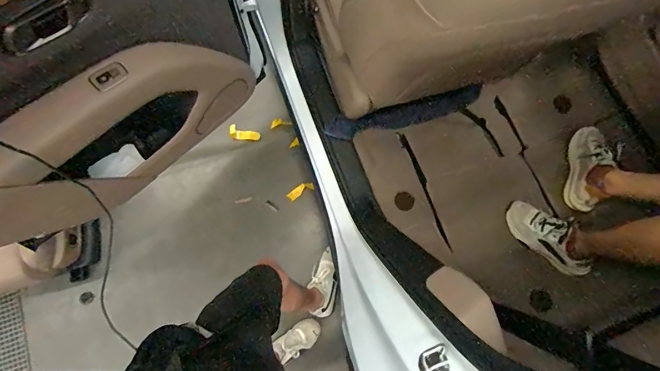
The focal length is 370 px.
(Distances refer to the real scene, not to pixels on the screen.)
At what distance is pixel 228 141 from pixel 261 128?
145mm

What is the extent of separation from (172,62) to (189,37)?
0.09 metres

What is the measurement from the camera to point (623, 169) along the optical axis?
102.4cm

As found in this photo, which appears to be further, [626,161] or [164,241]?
[164,241]

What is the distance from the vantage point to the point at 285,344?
4.357 ft

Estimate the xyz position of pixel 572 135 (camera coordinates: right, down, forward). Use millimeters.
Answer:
(746, -153, 1143)

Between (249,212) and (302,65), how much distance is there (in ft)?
2.15

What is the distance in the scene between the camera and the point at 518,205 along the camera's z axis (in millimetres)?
1107

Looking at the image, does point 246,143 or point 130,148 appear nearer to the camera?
point 130,148

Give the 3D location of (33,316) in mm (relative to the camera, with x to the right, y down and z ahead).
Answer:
(-1094, 482, 1369)

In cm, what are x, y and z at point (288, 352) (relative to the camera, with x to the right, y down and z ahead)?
(-14.9, 59.3, 131.9)

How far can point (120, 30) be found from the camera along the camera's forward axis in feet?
2.20

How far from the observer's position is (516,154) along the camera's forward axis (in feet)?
3.86

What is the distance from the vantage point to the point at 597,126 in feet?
3.60

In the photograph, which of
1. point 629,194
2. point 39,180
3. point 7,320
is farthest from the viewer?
point 7,320

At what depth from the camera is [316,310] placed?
1344mm

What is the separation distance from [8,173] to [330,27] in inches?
31.74

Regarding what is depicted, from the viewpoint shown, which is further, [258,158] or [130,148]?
[258,158]

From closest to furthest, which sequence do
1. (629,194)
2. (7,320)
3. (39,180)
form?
(39,180) → (629,194) → (7,320)

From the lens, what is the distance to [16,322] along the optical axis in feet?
4.44

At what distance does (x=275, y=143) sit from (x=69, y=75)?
0.90m

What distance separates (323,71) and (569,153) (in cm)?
79.9

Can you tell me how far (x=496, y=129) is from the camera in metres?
1.20
